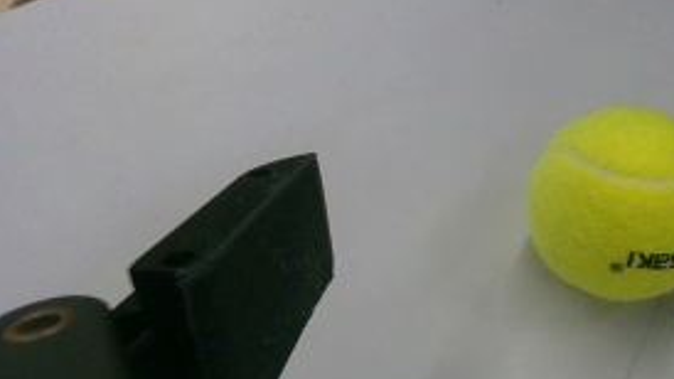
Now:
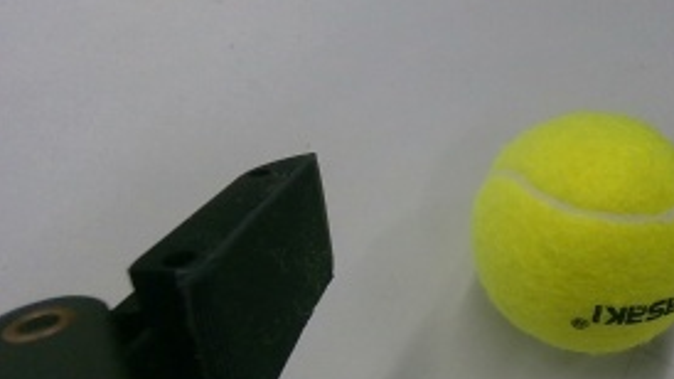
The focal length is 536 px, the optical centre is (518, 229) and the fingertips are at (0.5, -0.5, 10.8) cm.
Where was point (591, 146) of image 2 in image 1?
[628, 129]
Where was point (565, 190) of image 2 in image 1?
[608, 161]
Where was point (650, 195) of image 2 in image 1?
out of view
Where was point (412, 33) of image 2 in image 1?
[465, 47]
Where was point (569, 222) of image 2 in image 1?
[611, 185]
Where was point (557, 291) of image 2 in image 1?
[599, 239]
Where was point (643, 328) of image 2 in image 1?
[666, 276]
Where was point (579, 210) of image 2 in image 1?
[618, 176]
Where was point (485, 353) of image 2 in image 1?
[533, 304]
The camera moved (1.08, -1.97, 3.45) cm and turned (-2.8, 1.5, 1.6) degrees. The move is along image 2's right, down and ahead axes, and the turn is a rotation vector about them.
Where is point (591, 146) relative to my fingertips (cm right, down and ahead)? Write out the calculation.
Match in image 1: (628, 129)
Lens distortion: small
Corrected for the turn = (628, 129) rotated by (2.8, -1.5, -1.6) degrees = (611, 99)
Shift in y = 99 - 146 = -47 px
Pixels from centre = 99 - 229 = -130 px
Depth = (focal length · move down - pixels from centre · move ahead) / shift = (536 · (-1.97) - (-130) · 3.45) / (-47) = (-1055.92 - (-448.5)) / (-47) = -607.42 / (-47) = 12.9 cm
Right of the camera = (x - centre x) · depth / focal length = (591 - 518) · 12.9 / 536 = 1.8 cm
Down from the camera = (y - centre y) · depth / focal length = (146 - 229) · 12.9 / 536 = -2.0 cm
From the fingertips = (right, down, depth) - fingertips = (1.8, -2.0, 12.9) - (0.5, -0.5, 10.8) = (1.3, -1.5, 2.1) cm
Between the fingers? no
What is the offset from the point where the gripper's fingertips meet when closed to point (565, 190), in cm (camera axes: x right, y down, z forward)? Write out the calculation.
Match in image 1: (608, 161)
Lens distortion: small
Corrected for the turn = (608, 161) rotated by (2.8, -1.5, -1.6) degrees = (592, 132)
Shift in y = 132 - 190 = -58 px
Pixels from centre = 132 - 229 = -97 px
Depth = (focal length · move down - pixels from centre · move ahead) / shift = (536 · (-1.97) - (-97) · 3.45) / (-58) = (-1055.92 - (-334.65)) / (-58) = -721.27 / (-58) = 12.4 cm
Right of the camera = (x - centre x) · depth / focal length = (565 - 518) · 12.4 / 536 = 1.1 cm
Down from the camera = (y - centre y) · depth / focal length = (190 - 229) · 12.4 / 536 = -0.9 cm
From the fingertips = (right, down, depth) - fingertips = (1.1, -0.9, 12.4) - (0.5, -0.5, 10.8) = (0.6, -0.4, 1.6) cm
Between the fingers? no
